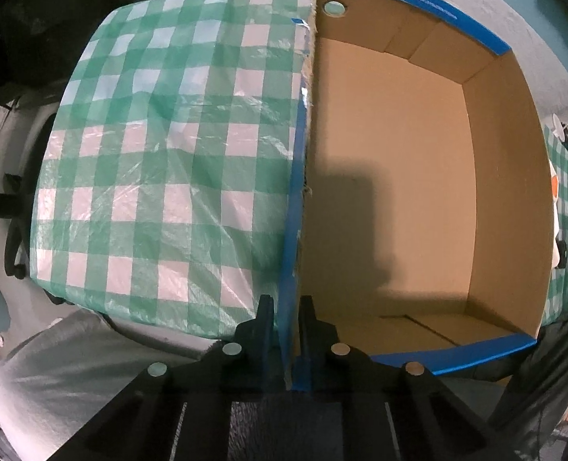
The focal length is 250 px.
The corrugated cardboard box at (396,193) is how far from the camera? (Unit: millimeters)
211 mm

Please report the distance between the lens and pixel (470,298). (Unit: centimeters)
21.2 cm

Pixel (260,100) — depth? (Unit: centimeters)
21.1 cm

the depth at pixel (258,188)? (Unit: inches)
8.2 in

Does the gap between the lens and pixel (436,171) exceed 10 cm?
yes

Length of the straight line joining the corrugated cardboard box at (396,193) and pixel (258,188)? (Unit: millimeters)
127 mm

